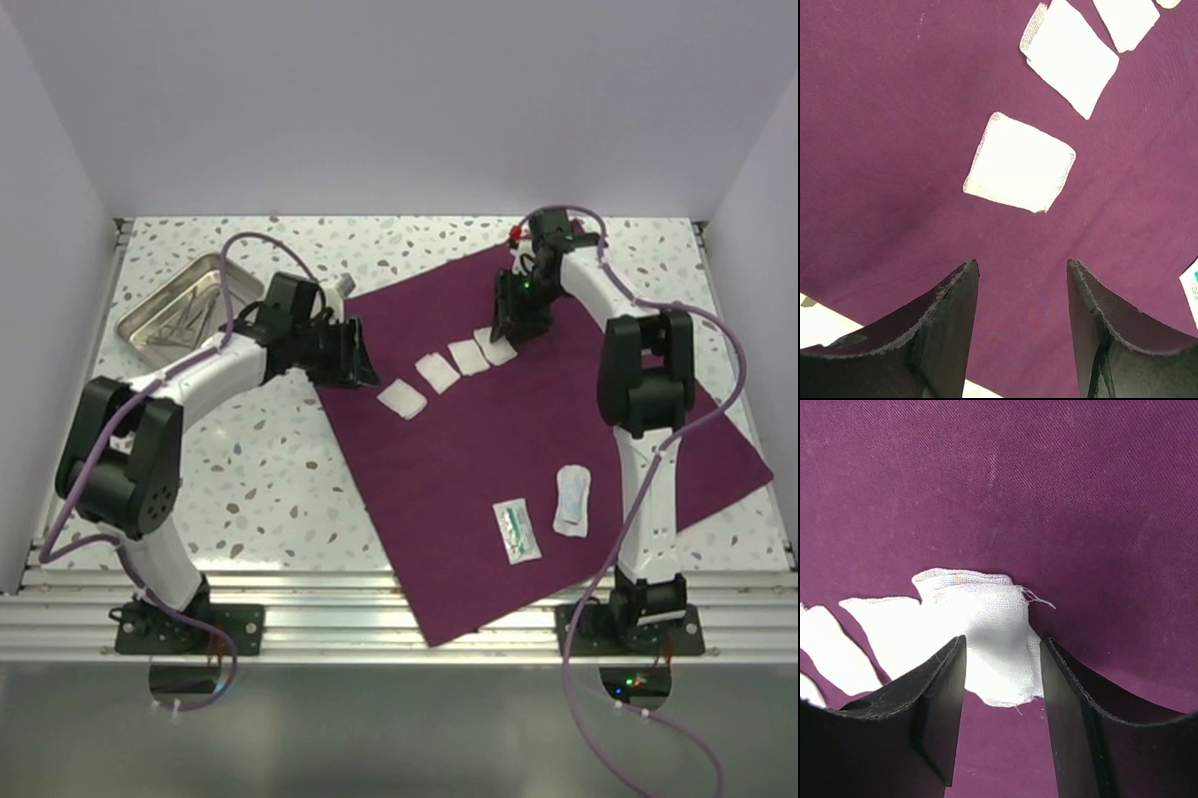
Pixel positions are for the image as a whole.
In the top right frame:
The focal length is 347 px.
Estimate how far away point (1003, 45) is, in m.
0.20
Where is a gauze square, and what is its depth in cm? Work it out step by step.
Pixel: (1019, 162)
Opposite edges: (1005, 204), (1036, 129)
Span in pixels = √((1036 - 1005)² + (204 - 129)²) = 81 px
Physical span ≈ 5.2 cm
Distance from the camera = focal length × physical span / span in pixels = 347 × 5.2 / 81 = 22.3 cm
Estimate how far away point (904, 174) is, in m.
0.18
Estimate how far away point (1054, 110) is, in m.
0.23
